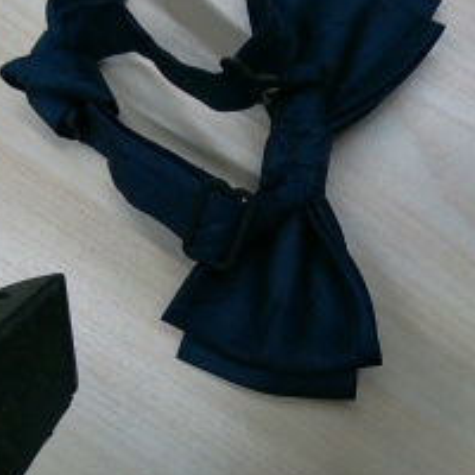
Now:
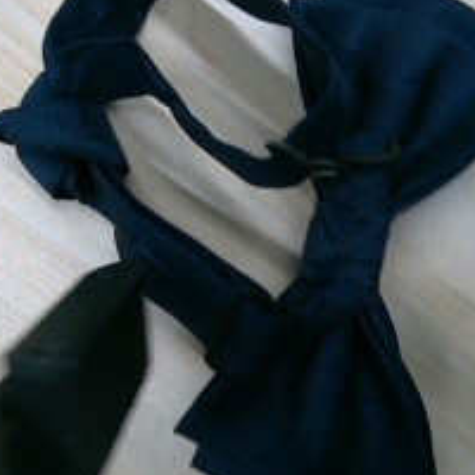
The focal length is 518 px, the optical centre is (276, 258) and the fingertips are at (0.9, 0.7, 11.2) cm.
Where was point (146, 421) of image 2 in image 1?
[137, 322]
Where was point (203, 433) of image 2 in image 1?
[185, 320]
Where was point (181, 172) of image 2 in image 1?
[162, 114]
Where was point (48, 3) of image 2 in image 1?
out of view
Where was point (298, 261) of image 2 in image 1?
[258, 178]
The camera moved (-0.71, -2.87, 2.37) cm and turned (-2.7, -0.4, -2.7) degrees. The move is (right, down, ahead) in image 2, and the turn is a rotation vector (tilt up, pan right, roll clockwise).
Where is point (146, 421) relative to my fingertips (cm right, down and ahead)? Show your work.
Match in image 1: (137, 322)
Lens distortion: small
Without the rotation = (137, 322) rotated by (2.7, 0.4, 2.7) degrees = (139, 291)
Shift in y = 291 − 421 = -130 px
Pixels from centre = 291 − 258 = 33 px
Depth = (focal length × move down − pixels from centre × move ahead) / shift = (518 × (-2.87) − 33 × 2.37) / (-130) = (-1486.66 − 78.21) / (-130) = -1564.87 / (-130) = 12.0 cm
Right of the camera = (x − centre x) × depth / focal length = (146 − 276) × 12.0 / 518 = -3.0 cm
Down from the camera = (y − centre y) × depth / focal length = (421 − 258) × 12.0 / 518 = 3.8 cm
From the fingertips = (right, down, depth) − fingertips = (-3.0, 3.8, 12.0) − (0.9, 0.7, 11.2) = (-3.9, 3.1, 0.8) cm
Between the fingers? no
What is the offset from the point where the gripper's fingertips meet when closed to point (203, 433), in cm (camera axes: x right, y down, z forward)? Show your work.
Match in image 1: (185, 320)
Lens distortion: small
Without the rotation = (185, 320) rotated by (2.7, 0.4, 2.7) degrees = (187, 291)
Shift in y = 291 − 433 = -142 px
Pixels from centre = 291 − 258 = 33 px
Depth = (focal length × move down − pixels from centre × move ahead) / shift = (518 × (-2.87) − 33 × 2.37) / (-142) = (-1486.66 − 78.21) / (-142) = -1564.87 / (-142) = 11.0 cm
Right of the camera = (x − centre x) × depth / focal length = (203 − 276) × 11.0 / 518 = -1.6 cm
Down from the camera = (y − centre y) × depth / focal length = (433 − 258) × 11.0 / 518 = 3.7 cm
From the fingertips = (right, down, depth) − fingertips = (-1.6, 3.7, 11.0) − (0.9, 0.7, 11.2) = (-2.5, 3.0, -0.2) cm
Between the fingers? no
